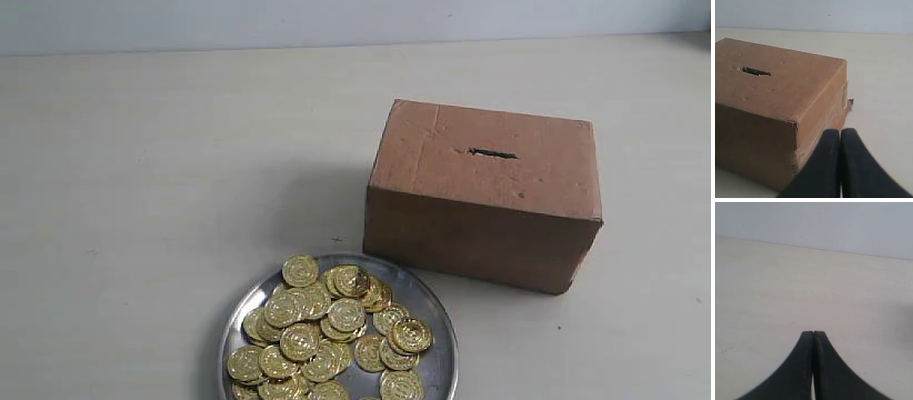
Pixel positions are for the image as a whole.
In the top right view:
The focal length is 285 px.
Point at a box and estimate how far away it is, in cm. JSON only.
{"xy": [749, 105], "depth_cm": 28.7}
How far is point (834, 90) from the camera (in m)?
0.340
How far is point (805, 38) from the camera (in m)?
0.668
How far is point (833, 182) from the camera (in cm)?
7.9
